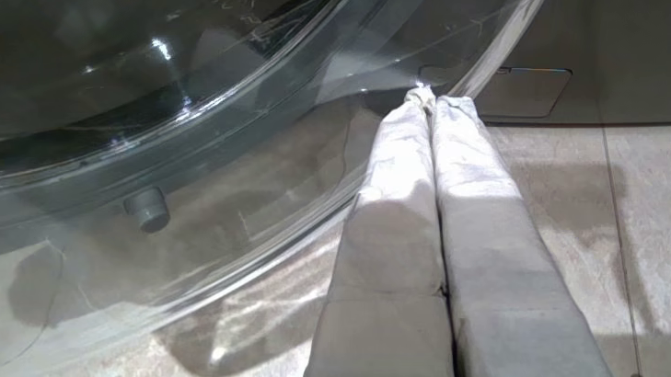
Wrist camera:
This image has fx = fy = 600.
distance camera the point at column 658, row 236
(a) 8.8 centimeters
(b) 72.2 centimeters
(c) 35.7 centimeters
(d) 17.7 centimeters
(b) 72.2 centimeters
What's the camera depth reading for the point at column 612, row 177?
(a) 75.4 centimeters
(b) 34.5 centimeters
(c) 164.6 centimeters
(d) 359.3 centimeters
(a) 75.4 centimeters
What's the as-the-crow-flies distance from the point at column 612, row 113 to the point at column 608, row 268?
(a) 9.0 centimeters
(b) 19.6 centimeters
(b) 19.6 centimeters
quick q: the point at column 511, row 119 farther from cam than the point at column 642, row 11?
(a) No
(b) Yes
(b) Yes
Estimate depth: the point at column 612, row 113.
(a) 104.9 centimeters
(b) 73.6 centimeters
(b) 73.6 centimeters
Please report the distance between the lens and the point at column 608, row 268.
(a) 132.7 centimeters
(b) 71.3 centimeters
(b) 71.3 centimeters
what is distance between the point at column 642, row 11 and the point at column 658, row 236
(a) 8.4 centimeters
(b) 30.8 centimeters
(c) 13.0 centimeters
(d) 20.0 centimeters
(b) 30.8 centimeters
